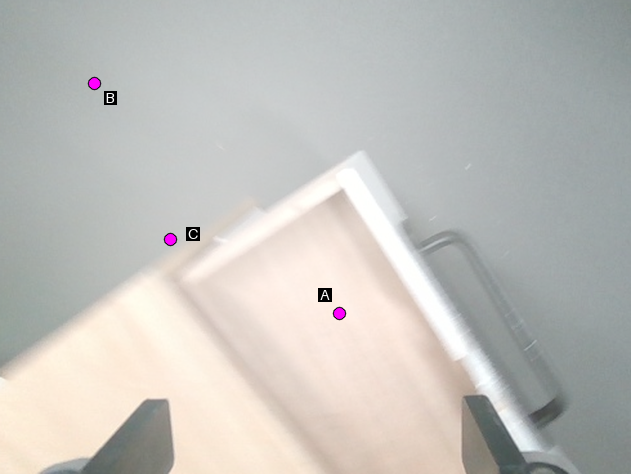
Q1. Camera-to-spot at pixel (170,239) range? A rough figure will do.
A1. The spot at pixel (170,239) sits about 55 cm away.

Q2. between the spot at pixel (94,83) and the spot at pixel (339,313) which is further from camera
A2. The spot at pixel (94,83) is further.

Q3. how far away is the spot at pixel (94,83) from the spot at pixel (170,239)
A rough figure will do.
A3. Just about 17 cm.

